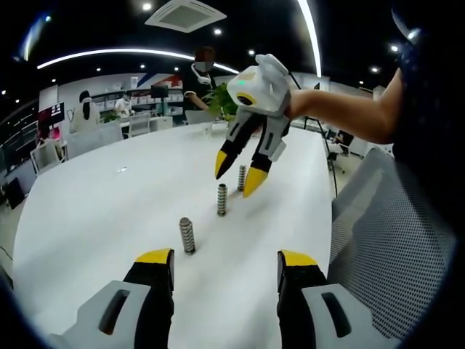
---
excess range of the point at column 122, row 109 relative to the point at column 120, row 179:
218.3 centimetres.
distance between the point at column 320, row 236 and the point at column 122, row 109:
383.3 centimetres.
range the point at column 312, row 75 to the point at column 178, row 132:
497.4 centimetres.
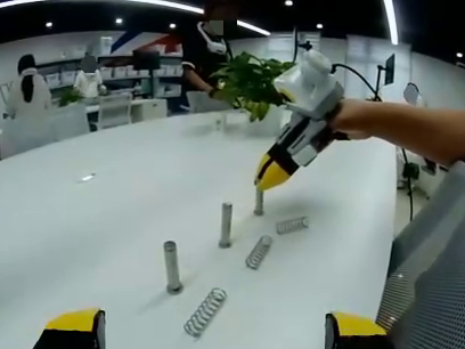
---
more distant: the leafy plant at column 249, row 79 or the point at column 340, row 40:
The point at column 340, row 40.
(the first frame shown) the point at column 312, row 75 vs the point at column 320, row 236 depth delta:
334.4 centimetres.
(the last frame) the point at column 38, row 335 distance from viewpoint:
12.8 centimetres.
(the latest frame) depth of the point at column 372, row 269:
25.2 centimetres.
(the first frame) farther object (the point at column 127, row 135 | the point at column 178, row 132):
The point at column 127, row 135.
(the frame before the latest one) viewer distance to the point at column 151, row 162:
47.7 centimetres.
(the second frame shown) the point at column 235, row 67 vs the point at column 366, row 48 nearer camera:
The point at column 235, row 67.
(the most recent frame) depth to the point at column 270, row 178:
32.4 centimetres.
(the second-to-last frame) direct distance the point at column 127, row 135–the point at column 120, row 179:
282.4 centimetres.
